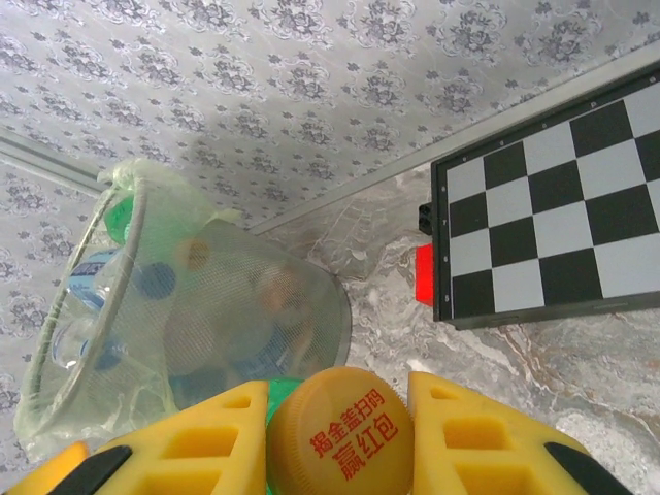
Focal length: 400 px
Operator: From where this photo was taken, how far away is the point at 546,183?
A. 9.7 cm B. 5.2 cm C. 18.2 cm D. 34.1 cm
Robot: D
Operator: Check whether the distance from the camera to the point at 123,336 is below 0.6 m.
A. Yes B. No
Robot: A
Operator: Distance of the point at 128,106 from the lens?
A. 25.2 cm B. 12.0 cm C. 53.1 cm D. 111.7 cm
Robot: C
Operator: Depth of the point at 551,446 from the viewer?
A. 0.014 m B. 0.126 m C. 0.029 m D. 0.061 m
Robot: D
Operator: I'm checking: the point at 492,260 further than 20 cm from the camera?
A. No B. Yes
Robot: B
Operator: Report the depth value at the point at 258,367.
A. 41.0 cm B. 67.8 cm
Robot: A
